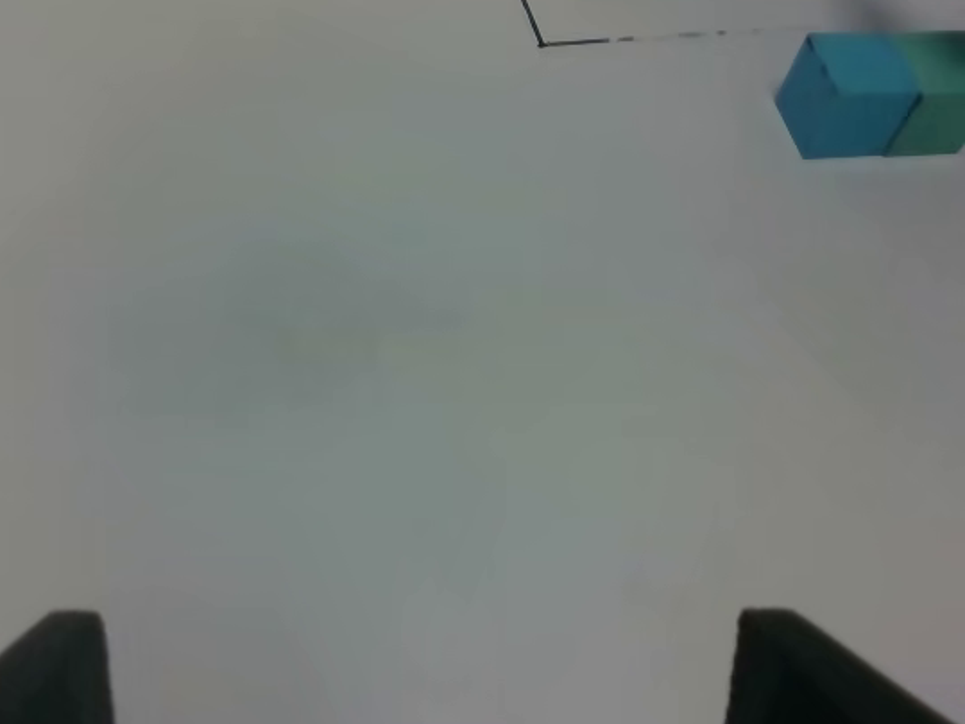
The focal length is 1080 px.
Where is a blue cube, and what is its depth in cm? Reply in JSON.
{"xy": [845, 97], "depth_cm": 43.9}
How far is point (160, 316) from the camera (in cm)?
40.2
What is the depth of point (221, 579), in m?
0.340
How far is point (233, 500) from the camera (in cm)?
35.7
